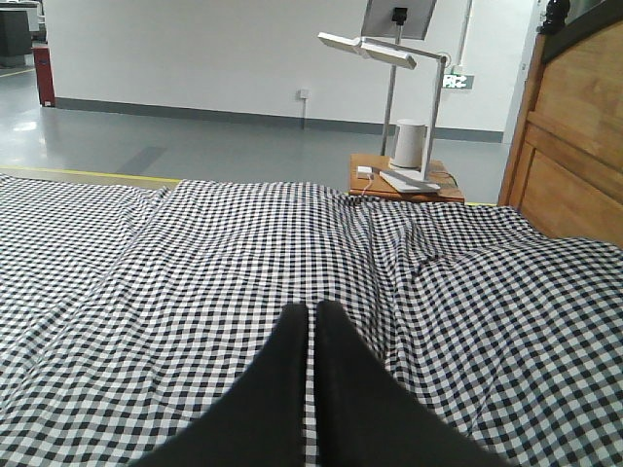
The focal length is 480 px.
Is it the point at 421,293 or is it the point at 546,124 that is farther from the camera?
the point at 546,124

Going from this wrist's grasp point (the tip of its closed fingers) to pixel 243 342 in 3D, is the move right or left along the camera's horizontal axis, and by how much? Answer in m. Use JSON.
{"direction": "left", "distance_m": 0.101}

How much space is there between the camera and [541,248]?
2.879 feet

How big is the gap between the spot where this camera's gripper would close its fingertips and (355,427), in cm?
5.4

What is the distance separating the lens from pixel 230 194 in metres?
1.32

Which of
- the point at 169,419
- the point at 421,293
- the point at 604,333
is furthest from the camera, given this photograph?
the point at 421,293

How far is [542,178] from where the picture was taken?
130.4cm

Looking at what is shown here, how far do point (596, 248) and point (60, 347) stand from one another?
0.88 m

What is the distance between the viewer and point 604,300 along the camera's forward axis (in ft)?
2.31

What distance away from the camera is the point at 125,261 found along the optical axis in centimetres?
94.9

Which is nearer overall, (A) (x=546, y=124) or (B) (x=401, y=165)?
(A) (x=546, y=124)

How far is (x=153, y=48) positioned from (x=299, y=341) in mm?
4663

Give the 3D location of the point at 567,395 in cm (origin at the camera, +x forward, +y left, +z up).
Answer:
(60.2, -31.5, -22.0)

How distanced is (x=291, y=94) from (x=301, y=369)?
4.52 m

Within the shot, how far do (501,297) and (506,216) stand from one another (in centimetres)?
65.0

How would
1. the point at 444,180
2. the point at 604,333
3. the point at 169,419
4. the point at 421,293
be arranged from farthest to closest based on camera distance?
the point at 444,180, the point at 421,293, the point at 604,333, the point at 169,419

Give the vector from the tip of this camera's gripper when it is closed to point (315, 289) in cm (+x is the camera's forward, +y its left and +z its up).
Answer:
(74.2, -0.7, -9.8)

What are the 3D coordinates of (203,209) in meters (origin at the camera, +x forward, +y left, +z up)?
(1.230, 0.276, 0.021)

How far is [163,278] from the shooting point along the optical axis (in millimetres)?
890

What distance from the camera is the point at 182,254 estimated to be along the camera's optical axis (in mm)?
995

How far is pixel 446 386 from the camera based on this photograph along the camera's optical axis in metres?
0.72

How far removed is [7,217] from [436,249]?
1.09 m

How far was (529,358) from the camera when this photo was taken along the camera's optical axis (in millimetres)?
673

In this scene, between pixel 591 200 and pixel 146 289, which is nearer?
pixel 146 289

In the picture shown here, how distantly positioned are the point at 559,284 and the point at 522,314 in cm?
8.4

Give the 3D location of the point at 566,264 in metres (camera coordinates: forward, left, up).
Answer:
(0.808, -0.422, -0.077)

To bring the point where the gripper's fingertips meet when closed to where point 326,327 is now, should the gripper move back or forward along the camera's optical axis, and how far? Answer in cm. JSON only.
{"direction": "back", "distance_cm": 1.9}
